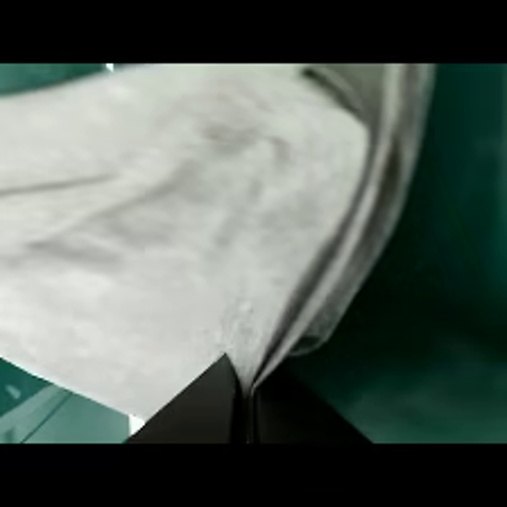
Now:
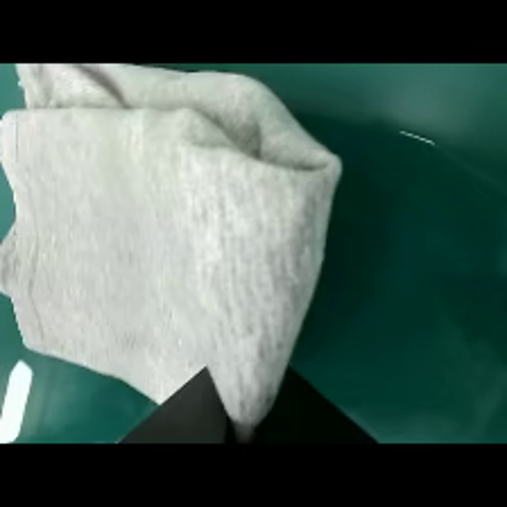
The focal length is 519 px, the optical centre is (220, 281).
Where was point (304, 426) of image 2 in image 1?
on the gripper
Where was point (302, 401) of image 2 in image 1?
on the gripper
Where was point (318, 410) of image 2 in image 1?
on the gripper
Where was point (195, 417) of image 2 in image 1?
on the gripper
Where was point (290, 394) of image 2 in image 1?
on the gripper
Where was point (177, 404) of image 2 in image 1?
on the gripper
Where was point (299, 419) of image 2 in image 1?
on the gripper
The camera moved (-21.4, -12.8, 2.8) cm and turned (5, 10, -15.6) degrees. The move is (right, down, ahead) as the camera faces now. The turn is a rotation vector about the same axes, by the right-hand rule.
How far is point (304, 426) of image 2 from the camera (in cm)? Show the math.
Match in image 1: it moves with the camera, so can't triangulate
Estimated depth: about 11.0 cm
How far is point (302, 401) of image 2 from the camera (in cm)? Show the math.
Match in image 1: it moves with the camera, so can't triangulate
Estimated depth: about 12.2 cm
